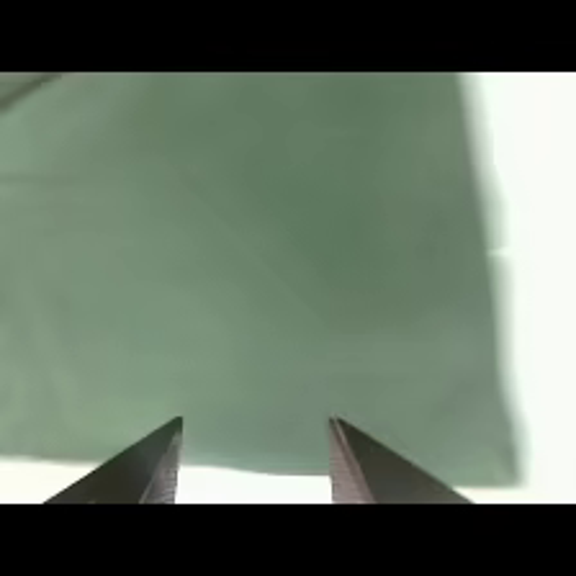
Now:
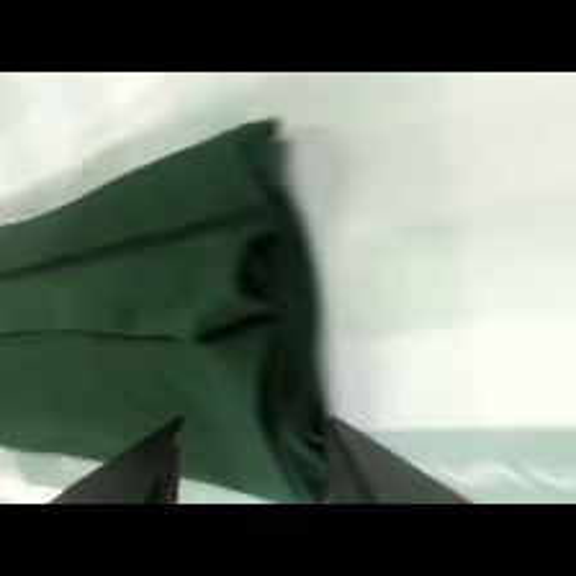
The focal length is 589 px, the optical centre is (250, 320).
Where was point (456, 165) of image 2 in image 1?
out of view
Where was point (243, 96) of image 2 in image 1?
out of view
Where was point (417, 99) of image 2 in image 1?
out of view
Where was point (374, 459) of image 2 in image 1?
on the gripper
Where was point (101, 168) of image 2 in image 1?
out of view
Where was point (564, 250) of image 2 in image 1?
out of view
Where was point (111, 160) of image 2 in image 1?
out of view
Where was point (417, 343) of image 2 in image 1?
out of view
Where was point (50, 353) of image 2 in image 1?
out of view
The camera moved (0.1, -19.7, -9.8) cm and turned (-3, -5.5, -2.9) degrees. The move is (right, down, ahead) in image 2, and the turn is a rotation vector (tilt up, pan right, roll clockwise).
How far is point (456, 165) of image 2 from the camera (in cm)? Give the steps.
In image 1: out of view, so can't triangulate
Depth ≈ 19.4 cm
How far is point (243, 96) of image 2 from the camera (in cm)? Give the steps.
In image 1: out of view, so can't triangulate
Depth ≈ 24.1 cm
